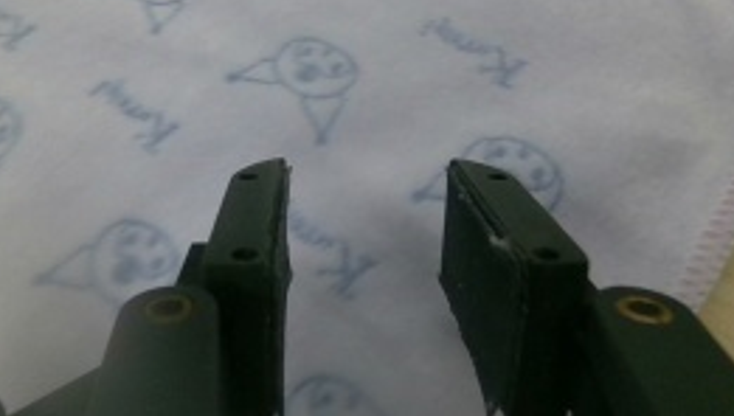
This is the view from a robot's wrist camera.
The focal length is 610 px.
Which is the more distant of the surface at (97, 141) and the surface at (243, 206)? surface at (97, 141)
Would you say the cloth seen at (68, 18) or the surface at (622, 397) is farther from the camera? cloth seen at (68, 18)
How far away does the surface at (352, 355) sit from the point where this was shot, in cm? 10.1
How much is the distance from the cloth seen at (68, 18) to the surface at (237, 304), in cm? 11.6
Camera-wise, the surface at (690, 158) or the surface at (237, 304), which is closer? surface at (237, 304)
